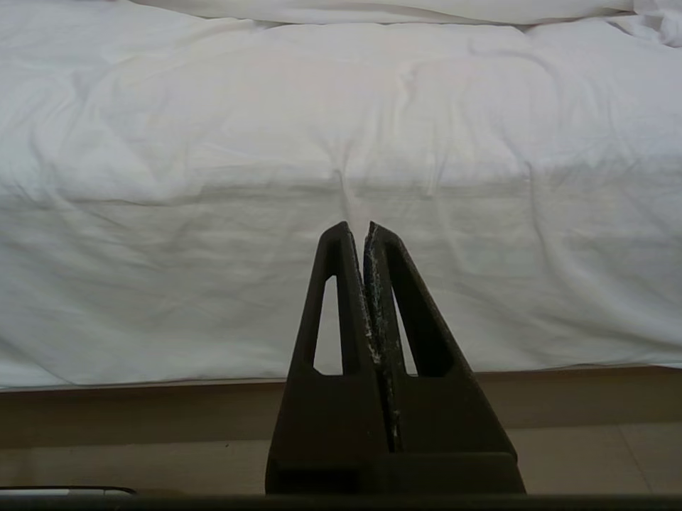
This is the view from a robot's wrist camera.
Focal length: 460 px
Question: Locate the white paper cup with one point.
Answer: I can't find the white paper cup in this picture.

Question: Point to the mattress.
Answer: (228, 270)

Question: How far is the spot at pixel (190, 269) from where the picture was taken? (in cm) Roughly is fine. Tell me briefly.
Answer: I'd estimate 40 cm.

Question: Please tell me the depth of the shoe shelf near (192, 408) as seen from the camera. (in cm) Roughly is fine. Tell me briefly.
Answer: I don't see any shoe shelf in this image.

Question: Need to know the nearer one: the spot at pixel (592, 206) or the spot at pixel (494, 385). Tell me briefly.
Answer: Should be the spot at pixel (592, 206).

